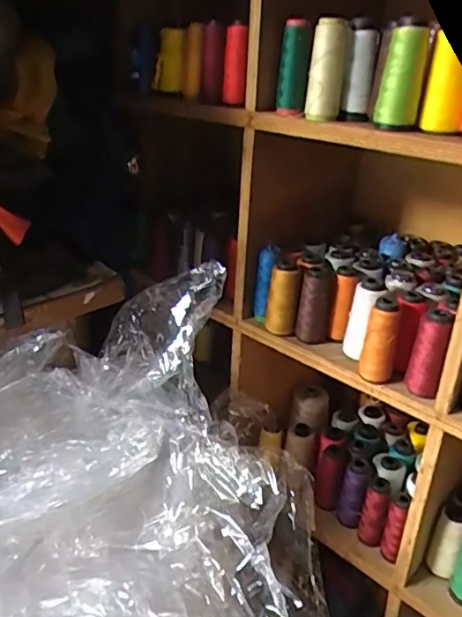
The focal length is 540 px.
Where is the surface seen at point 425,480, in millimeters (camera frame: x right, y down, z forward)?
(257, 228, 724)

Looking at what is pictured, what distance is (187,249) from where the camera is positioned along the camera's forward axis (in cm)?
94.7

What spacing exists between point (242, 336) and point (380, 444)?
303 millimetres

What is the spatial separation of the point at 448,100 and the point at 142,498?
0.63 meters

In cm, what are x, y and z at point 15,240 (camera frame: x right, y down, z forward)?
(-31.8, -10.1, 78.8)

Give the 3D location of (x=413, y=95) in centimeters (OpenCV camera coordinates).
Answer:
(20.6, -23.9, 60.4)

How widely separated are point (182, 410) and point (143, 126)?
0.43m

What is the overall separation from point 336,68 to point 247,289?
34.9cm

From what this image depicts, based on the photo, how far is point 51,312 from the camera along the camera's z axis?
0.79 m

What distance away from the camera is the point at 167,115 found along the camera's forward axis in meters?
0.83

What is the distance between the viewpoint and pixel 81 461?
28.09 inches

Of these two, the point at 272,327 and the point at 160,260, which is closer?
the point at 272,327

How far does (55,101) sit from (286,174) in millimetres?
385

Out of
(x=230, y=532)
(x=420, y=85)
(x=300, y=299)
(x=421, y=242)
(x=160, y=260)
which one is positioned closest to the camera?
(x=420, y=85)

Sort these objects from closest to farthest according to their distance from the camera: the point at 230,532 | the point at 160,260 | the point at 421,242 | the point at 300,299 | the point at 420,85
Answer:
the point at 420,85
the point at 230,532
the point at 300,299
the point at 421,242
the point at 160,260

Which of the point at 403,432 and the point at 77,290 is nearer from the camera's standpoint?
the point at 77,290

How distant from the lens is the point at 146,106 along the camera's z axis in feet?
2.75

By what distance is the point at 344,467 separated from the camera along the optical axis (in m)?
0.88

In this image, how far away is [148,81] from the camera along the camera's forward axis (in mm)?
875

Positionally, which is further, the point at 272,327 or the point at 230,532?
the point at 272,327

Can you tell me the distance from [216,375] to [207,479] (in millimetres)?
622

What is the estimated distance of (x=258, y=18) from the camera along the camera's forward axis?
2.210 ft

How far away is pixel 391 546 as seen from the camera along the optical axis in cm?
84.1
